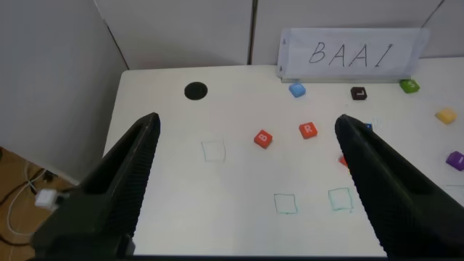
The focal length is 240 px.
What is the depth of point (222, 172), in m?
0.490
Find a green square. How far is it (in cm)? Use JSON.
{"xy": [409, 86], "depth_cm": 57.9}
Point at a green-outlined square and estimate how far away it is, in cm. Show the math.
Position in the image: (284, 199)
Opposite edges: (275, 204), (295, 204)
Apparent span = 295 - 275 = 20 px
Actual span ≈ 4.0 cm
Depth = focal length · actual span / apparent span = 240 · 4.0 / 20 = 48.0 cm
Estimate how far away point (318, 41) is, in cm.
55.2
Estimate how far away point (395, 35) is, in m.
0.542
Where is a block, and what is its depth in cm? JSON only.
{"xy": [263, 138], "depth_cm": 50.9}
